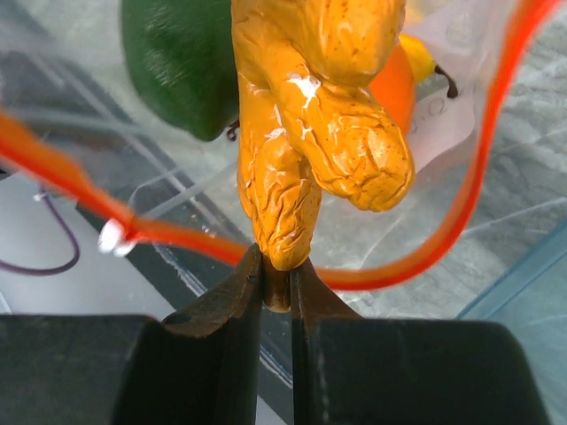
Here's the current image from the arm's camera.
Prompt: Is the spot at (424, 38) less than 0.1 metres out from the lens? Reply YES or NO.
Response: NO

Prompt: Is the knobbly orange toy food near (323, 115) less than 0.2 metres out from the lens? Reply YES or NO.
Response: YES

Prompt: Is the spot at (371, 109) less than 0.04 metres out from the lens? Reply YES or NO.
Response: NO

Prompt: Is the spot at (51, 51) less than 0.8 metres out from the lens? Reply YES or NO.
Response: YES

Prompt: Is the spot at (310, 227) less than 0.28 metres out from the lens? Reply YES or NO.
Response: YES

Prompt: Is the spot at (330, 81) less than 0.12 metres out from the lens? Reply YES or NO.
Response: YES

